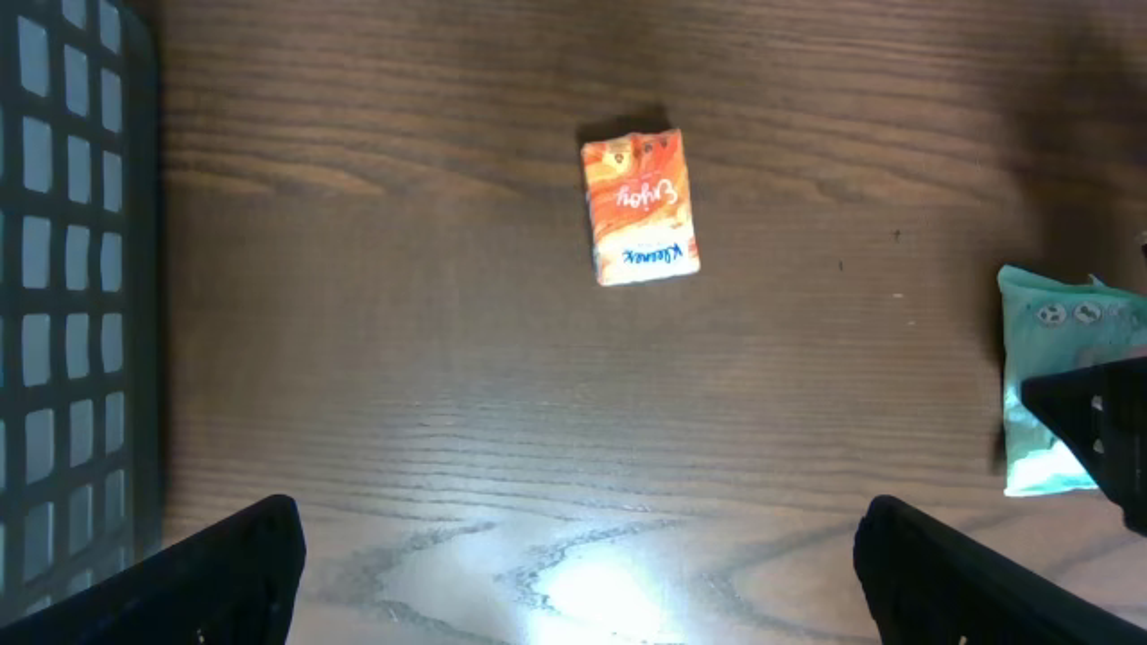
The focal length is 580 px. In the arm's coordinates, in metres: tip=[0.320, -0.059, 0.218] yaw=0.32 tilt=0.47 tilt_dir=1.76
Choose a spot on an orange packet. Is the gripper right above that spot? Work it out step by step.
Orange packet: at (635, 163)
Spot straight below the gripper: (547, 387)
Error right in the picture ~ 0.042 m
Error up in the picture ~ 0.117 m
Picture right, in the arm's axes = (cos(yaw), sin(yaw)) = (cos(0.32), sin(0.32)) = (0.949, 0.315)
Picture up, in the arm's axes = (-sin(yaw), cos(yaw)) = (-0.315, 0.949)
Move = error right * picture right + error up * picture up = 0.042 * (0.949, 0.315) + 0.117 * (-0.315, 0.949) = (0.003, 0.124) m
Goal = tip + move = (0.320, -0.059) + (0.003, 0.124) = (0.323, 0.065) m
Length of the move = sqrt(0.003**2 + 0.124**2) = 0.124 m
Lined up (within 0.02 m)? 0.124 >= 0.02, so no
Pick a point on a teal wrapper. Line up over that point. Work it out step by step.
Teal wrapper: at (1072, 323)
Spot straight below the gripper: (547, 387)
Error right in the picture ~ 0.282 m
Error up in the picture ~ 0.039 m
Picture right, in the arm's axes = (cos(yaw), sin(yaw)) = (cos(0.32), sin(0.32)) = (0.949, 0.315)
Picture up, in the arm's axes = (-sin(yaw), cos(yaw)) = (-0.315, 0.949)
Move = error right * picture right + error up * picture up = 0.282 * (0.949, 0.315) + 0.039 * (-0.315, 0.949) = (0.255, 0.126) m
Goal = tip + move = (0.320, -0.059) + (0.255, 0.126) = (0.575, 0.067) m
Length of the move = sqrt(0.255**2 + 0.126**2) = 0.284 m
Lined up before the move (within 0.02 m)? 0.284 >= 0.02, so no
